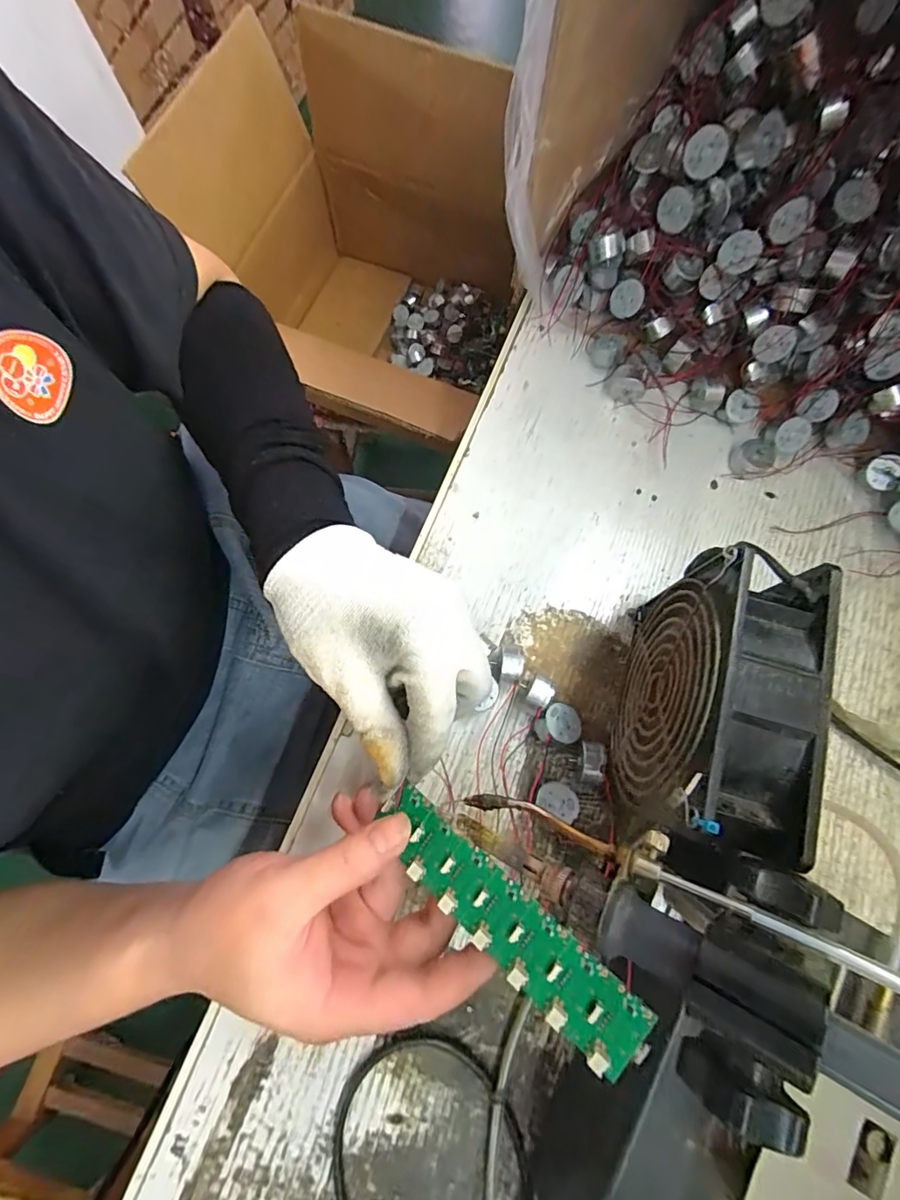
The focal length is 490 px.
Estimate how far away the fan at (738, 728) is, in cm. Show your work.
Edge pixels: (738, 543), (738, 852)
True size ≈ 15.2 cm
Size in the image = 852 - 543 = 309 px
Depth = focal length × true size / size in the image = 490 × 15.2 / 309 = 24.1 cm
